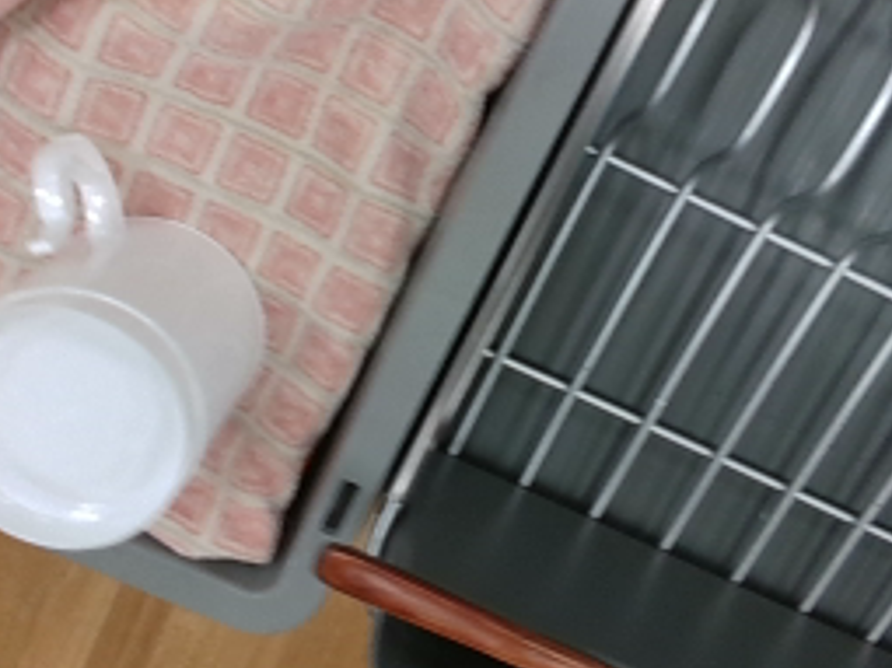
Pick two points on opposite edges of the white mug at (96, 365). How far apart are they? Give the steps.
True span ≈ 10.2 cm
Opposite edges: (16, 533), (166, 221)
Span in pixels = √((166 - 16)² + (533 - 221)²) = 346 px
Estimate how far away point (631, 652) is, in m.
0.324
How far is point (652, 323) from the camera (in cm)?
40.3
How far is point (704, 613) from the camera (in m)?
0.378
